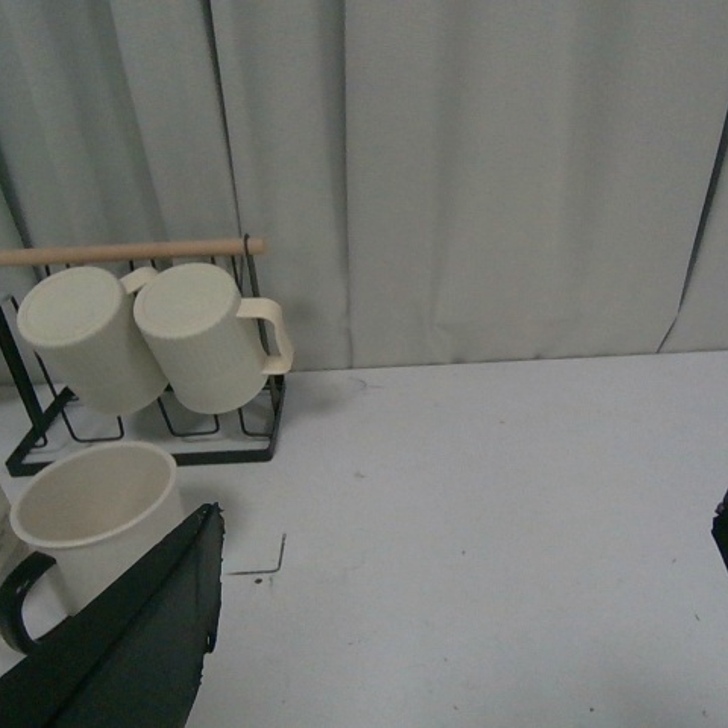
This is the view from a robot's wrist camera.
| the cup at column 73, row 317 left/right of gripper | left |
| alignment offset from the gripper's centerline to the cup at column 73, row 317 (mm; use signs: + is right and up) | -237, -110 |
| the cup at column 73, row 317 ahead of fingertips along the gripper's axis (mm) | 309 |
